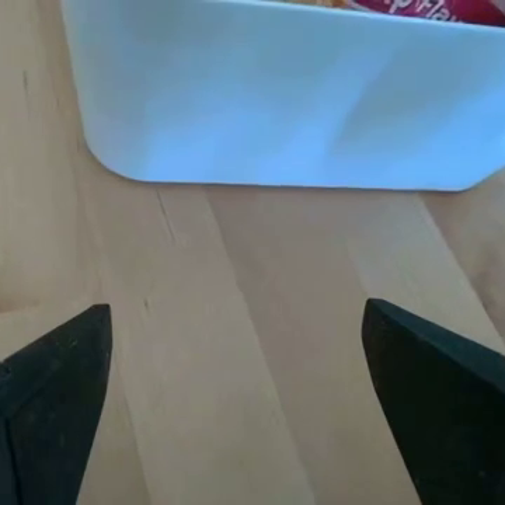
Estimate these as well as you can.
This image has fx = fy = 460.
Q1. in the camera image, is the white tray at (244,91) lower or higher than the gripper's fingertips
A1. In the camera image, the white tray at (244,91) appears higher than the gripper's fingertips.

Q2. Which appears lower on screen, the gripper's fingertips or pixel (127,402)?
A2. Pixel (127,402) is lower in the picture.

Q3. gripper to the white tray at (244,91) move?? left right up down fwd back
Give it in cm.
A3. 0.5cm to the right, 5.3cm up and 4.6cm forward to get there.

